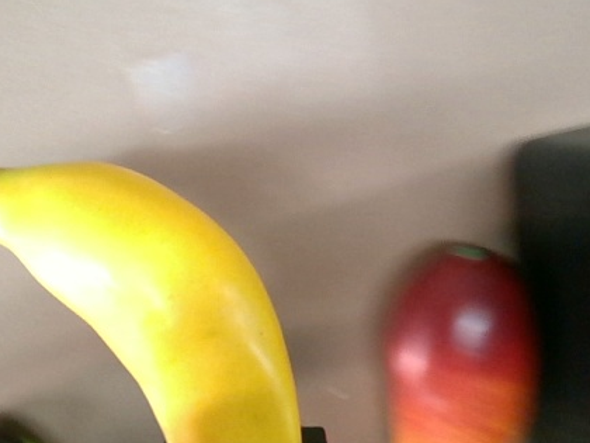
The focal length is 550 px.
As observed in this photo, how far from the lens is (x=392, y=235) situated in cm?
26.0

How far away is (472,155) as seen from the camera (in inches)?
10.01

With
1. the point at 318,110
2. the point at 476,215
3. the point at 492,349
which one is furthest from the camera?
the point at 476,215

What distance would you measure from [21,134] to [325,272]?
0.148 metres

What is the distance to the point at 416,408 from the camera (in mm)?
235

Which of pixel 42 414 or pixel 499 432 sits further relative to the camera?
pixel 42 414

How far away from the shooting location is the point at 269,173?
0.246m

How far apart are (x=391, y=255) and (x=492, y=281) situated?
0.172ft

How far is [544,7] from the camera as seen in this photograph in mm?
241

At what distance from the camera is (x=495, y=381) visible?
0.223 meters

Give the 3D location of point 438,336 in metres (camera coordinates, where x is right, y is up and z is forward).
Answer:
(0.059, -0.048, 0.223)

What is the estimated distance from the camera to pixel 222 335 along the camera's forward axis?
0.118m

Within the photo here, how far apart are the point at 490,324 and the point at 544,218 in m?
0.050

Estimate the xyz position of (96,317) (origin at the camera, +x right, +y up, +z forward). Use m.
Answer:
(-0.044, -0.021, 0.119)

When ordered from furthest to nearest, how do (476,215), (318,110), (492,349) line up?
(476,215) > (318,110) > (492,349)

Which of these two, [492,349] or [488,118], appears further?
[488,118]

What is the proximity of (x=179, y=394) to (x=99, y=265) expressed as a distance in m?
0.034

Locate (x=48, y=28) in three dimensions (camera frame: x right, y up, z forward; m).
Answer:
(-0.100, 0.078, 0.222)

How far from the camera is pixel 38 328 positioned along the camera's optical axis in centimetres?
25.3

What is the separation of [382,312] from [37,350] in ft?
0.556

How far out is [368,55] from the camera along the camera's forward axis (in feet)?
0.782

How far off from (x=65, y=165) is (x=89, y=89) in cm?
11.0
